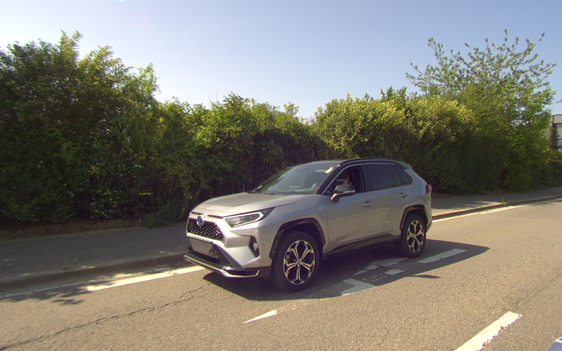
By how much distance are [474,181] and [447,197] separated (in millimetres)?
3684

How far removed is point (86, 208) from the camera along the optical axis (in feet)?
25.7

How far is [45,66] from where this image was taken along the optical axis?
23.8 ft

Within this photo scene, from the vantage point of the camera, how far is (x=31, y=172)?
7.15m

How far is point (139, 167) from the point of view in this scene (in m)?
8.48

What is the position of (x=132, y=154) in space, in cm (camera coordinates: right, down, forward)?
(-349, -49, 840)

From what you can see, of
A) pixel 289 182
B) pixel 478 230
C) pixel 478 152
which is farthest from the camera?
pixel 478 152

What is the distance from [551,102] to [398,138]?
1324 cm

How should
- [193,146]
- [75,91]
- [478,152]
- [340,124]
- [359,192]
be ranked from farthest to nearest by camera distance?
[478,152] → [340,124] → [193,146] → [75,91] → [359,192]

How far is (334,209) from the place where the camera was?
4844mm

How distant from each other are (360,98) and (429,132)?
3.84m

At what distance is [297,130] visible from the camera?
1176 centimetres

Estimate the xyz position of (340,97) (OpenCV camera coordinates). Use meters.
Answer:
(2.42, -3.05, 14.52)

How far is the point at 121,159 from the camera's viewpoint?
812 centimetres

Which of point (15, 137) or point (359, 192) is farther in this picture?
point (15, 137)

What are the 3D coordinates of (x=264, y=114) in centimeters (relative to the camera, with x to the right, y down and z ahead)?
(-51, -185, 1110)

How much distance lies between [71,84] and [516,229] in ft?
36.5

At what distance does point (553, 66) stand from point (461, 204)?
43.2 ft

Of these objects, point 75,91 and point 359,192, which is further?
point 75,91

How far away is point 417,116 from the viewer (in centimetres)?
1669

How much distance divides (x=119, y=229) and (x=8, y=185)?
2.23 m

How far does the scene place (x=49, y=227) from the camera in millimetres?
7395

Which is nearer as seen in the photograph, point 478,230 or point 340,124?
point 478,230
